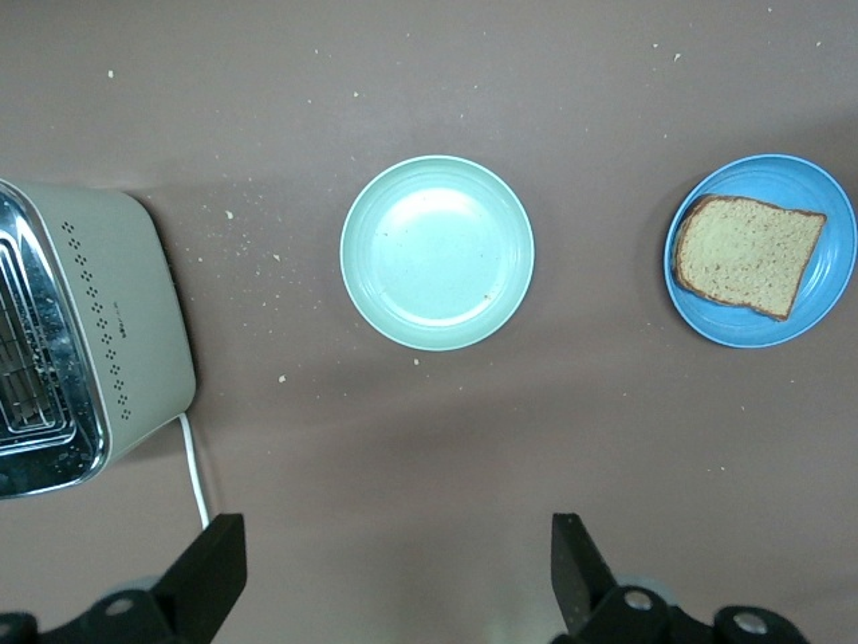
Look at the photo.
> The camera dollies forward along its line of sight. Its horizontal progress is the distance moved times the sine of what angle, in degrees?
10
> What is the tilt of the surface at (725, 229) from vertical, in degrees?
88
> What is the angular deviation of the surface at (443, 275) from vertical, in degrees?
90
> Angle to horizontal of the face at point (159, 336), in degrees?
88
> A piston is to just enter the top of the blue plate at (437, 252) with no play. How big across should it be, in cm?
18.5
